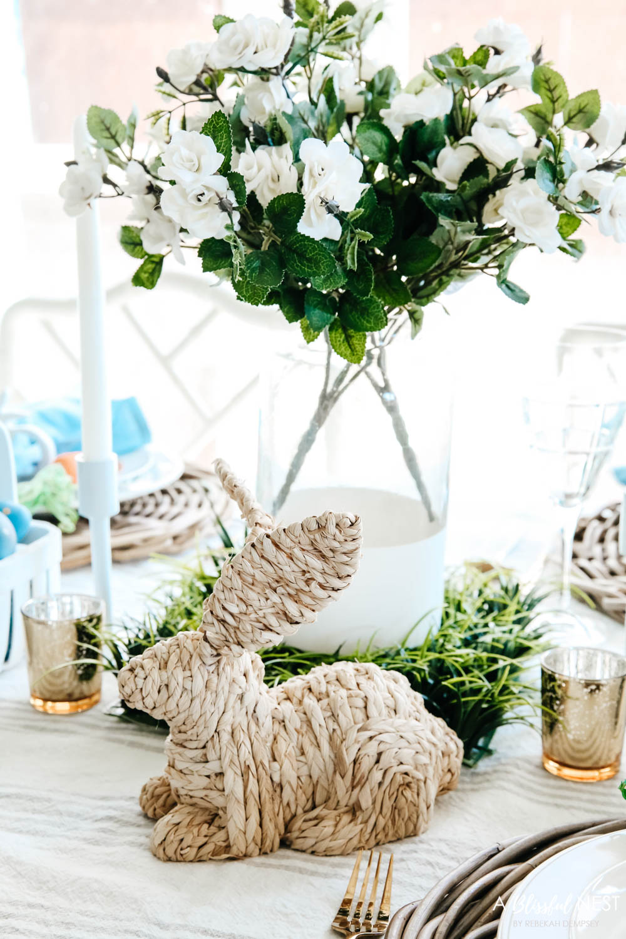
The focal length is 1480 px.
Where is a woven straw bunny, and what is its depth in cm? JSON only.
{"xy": [288, 728], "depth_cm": 80.2}
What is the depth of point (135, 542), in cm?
115.2
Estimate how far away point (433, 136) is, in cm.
85.4
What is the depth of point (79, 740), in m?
0.917
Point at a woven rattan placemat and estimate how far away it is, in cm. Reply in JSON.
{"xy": [156, 520], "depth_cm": 119.5}
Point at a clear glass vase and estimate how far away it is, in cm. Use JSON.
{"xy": [367, 471], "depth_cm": 94.7}
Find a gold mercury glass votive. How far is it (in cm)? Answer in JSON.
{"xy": [64, 651], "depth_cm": 93.0}
